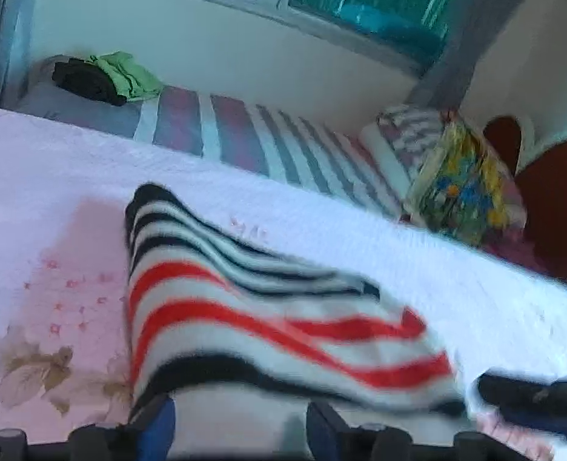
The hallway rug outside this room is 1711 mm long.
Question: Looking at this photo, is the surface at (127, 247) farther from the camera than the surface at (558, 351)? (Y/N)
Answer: N

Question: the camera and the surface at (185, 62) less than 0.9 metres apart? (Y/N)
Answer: N

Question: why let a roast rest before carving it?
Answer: Resting helps the meat hold on to its juices, so less runs out when you cut it.

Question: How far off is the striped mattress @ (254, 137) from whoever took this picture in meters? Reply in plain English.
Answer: The striped mattress @ (254, 137) sits 1.53 metres from the camera.

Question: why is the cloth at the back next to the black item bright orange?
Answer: It's green, not orange.

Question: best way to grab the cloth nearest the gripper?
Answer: Pinch a raised fold or edge gently and lift slowly so it doesn't snag or drag the sheet below.

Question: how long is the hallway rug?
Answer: The hallway rug is 1711 mm long.

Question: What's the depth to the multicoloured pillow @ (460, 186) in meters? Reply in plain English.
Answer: The multicoloured pillow @ (460, 186) sits 1.50 metres from the camera.

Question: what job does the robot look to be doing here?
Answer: It seems to be picking up or folding a piece of fabric on a bed.

